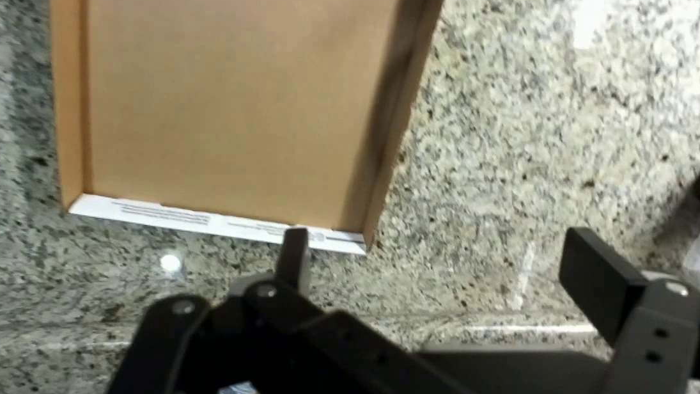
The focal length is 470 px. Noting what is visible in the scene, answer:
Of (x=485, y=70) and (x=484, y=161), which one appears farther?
(x=484, y=161)

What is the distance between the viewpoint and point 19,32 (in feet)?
1.446

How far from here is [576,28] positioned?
1.574 feet

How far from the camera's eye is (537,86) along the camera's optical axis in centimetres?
50.2

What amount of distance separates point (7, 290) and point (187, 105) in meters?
0.323

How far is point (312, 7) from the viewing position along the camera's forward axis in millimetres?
448

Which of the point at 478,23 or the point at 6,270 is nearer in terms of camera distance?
the point at 478,23

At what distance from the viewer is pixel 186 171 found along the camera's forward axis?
1.673ft

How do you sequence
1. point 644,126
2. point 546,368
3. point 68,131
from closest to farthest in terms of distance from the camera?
1. point 546,368
2. point 68,131
3. point 644,126

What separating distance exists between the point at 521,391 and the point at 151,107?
0.474 m

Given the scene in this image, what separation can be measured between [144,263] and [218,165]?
165 mm

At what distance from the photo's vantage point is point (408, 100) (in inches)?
18.95

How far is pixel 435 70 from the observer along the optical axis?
48.6 cm

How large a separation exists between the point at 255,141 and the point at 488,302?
1.080ft

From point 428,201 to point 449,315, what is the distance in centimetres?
13.3

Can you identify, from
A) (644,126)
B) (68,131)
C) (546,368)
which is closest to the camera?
(546,368)

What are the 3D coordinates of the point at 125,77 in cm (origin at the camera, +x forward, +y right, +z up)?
(46.3, -22.0, 11.7)

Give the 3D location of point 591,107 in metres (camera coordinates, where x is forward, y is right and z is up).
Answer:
(0.517, 0.266, 0.099)

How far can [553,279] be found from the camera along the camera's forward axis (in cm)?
60.7

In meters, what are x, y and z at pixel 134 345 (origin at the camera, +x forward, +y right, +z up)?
(0.095, -0.044, -0.030)

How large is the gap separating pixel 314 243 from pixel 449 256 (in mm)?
174

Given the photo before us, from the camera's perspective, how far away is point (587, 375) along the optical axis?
8.9cm

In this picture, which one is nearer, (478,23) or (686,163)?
(478,23)
